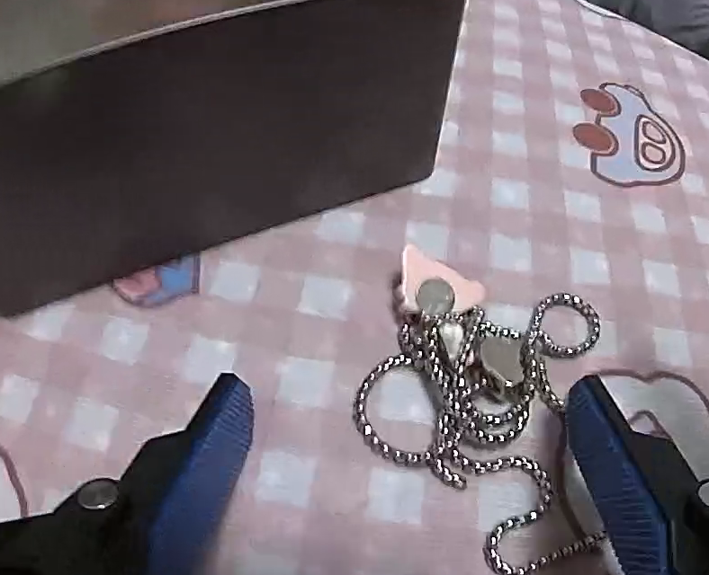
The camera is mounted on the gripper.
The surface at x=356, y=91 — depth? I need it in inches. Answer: 5.1 inches
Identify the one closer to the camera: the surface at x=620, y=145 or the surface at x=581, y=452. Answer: the surface at x=581, y=452
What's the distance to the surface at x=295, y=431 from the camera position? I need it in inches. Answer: 4.8 inches
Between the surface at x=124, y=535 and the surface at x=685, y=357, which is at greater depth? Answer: the surface at x=685, y=357
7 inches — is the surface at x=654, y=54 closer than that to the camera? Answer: no
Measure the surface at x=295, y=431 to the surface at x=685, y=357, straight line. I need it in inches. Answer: 4.2 inches
